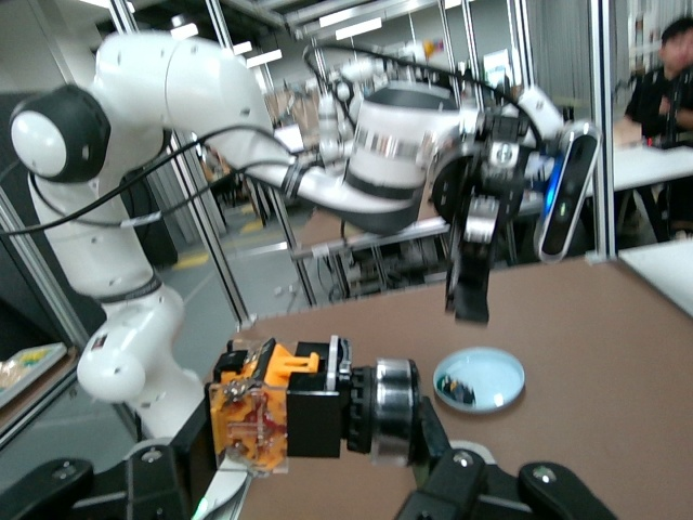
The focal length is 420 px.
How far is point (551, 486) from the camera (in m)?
0.099
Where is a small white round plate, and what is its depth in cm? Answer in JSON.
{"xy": [478, 379], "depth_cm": 87.2}
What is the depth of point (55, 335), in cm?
164.2
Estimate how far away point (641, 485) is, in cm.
60.2
